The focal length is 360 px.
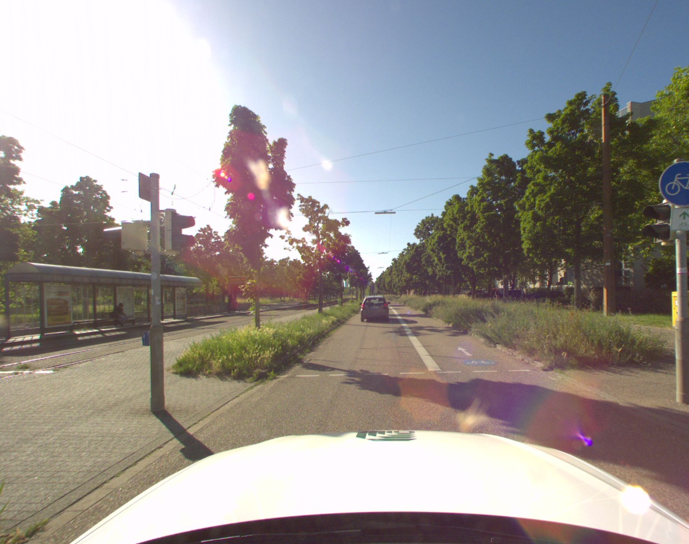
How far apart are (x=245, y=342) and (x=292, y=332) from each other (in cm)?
287

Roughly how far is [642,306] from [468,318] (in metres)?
18.3

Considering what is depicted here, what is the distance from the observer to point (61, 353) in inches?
440

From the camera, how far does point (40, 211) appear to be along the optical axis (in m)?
35.5

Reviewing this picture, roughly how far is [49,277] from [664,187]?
63.7 feet

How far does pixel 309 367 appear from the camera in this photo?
8104 mm

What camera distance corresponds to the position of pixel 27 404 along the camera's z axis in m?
5.68

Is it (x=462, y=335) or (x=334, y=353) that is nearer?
(x=334, y=353)

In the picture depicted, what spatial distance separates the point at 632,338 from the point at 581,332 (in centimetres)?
113

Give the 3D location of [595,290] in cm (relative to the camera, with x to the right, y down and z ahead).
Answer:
(1969, 141, 2604)

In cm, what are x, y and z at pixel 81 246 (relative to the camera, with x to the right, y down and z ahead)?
(-2460, -225, 3705)

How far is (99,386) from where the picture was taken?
6.75 meters

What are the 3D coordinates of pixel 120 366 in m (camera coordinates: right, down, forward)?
(-4.89, 2.10, 8.40)

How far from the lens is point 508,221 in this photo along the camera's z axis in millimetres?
27368

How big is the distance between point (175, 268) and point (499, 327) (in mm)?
51012

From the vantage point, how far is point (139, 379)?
7.18m

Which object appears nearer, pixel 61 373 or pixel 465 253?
pixel 61 373

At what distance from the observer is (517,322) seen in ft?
28.1

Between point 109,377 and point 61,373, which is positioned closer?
point 109,377

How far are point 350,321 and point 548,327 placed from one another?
46.3 ft

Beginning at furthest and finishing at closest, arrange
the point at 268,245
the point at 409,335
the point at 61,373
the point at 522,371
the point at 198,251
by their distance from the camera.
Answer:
the point at 198,251
the point at 409,335
the point at 268,245
the point at 61,373
the point at 522,371

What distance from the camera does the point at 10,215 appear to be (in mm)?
29052

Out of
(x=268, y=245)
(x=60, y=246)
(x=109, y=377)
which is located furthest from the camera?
(x=60, y=246)
